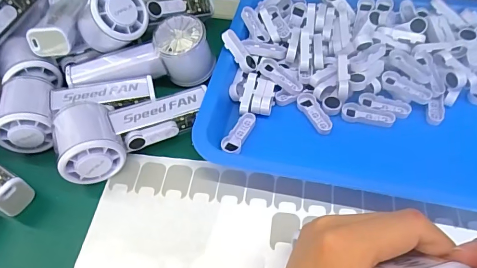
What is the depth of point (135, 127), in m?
0.34
